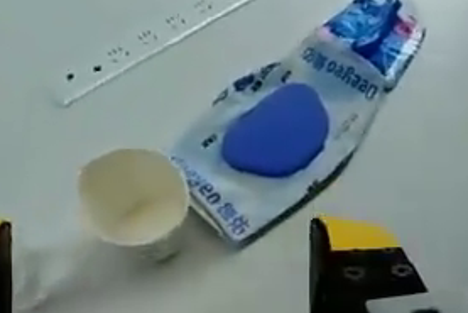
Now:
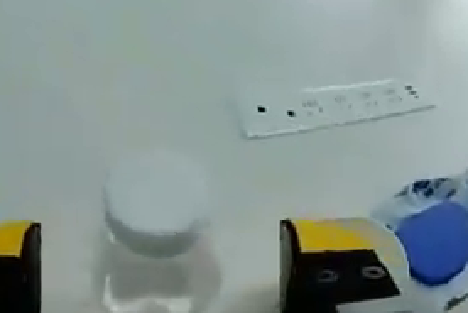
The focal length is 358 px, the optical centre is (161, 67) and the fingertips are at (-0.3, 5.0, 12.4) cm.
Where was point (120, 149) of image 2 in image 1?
out of view
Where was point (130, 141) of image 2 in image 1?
out of view
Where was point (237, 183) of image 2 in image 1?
[58, 152]
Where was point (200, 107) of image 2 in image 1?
[20, 98]
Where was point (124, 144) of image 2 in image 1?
out of view
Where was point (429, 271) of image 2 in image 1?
[276, 164]
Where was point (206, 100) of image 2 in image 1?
[25, 89]
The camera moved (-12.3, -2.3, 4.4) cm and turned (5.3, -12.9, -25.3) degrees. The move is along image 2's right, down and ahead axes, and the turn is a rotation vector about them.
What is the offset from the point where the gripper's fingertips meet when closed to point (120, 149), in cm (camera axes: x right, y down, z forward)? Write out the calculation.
Same point in image 1: out of view, so can't triangulate
Depth ≈ 32.1 cm
Right of the camera ≈ -3.8 cm
Down from the camera ≈ 7.5 cm
Offset = (right, down, depth) - fingertips = (-3.8, 7.5, 32.1) - (-0.3, 5.0, 12.4) = (-3.5, 2.5, 19.7) cm
Would closing now pinch that exact spot? no
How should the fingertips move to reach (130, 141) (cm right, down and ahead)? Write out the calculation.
Same point in image 1: out of view, so can't triangulate
Depth ≈ 33.0 cm
Right of the camera = (x - centre x) · depth / focal length = (130 - 161) · 33.0 / 358 = -2.9 cm
Down from the camera = (y - centre y) · depth / focal length = (141 - 67) · 33.0 / 358 = 6.8 cm
Offset = (right, down, depth) - fingertips = (-2.9, 6.8, 33.0) - (-0.3, 5.0, 12.4) = (-2.6, 1.8, 20.6) cm
Would closing now pinch that exact spot? no
